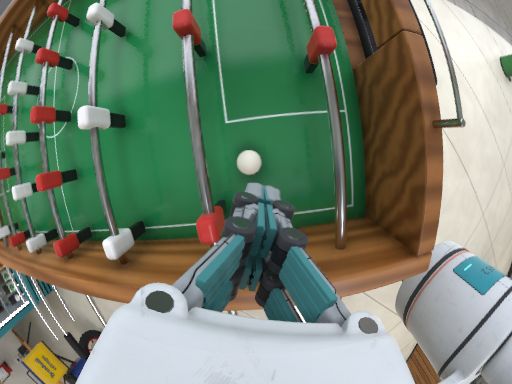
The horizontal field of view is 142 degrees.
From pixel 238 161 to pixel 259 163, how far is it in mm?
28

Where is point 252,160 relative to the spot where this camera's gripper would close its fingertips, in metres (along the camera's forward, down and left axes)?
(0.114, -0.063, 0.005)

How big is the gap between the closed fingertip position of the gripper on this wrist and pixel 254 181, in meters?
0.158

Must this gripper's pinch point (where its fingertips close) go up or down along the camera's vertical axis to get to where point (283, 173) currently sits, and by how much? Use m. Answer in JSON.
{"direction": "up", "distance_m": 0.049}

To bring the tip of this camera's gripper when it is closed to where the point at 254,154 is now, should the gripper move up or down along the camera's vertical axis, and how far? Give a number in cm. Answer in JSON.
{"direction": "up", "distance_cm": 7.1}

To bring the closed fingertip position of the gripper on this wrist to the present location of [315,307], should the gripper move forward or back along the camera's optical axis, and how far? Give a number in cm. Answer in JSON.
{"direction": "back", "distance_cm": 8.2}

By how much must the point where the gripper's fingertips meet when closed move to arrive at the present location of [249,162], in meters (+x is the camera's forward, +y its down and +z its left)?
(0.114, -0.060, 0.008)

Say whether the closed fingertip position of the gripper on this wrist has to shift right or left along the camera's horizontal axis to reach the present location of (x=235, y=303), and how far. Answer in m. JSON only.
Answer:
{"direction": "left", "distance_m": 0.021}

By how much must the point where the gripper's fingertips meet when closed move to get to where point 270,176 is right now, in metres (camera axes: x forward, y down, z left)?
(0.151, -0.045, -0.021)

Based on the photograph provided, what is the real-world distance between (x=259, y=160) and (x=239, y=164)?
1.05 inches

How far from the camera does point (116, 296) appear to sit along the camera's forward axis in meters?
0.194

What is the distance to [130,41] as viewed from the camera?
25.2 cm

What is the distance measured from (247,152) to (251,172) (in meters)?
0.027

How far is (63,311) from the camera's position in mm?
1493

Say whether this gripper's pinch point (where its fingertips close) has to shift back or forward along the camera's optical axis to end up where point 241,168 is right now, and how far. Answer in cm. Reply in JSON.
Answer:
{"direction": "forward", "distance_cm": 12.0}

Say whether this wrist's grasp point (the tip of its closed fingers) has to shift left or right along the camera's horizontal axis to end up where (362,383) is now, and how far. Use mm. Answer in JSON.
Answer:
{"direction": "right", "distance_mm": 25}

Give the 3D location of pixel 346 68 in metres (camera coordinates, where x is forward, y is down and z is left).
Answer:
(0.258, -0.191, -0.140)

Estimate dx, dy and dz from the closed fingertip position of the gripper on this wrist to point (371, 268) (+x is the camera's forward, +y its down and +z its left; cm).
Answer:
(3.1, 5.6, -11.8)

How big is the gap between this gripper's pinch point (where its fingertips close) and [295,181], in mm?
166

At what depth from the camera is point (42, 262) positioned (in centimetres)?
22.9
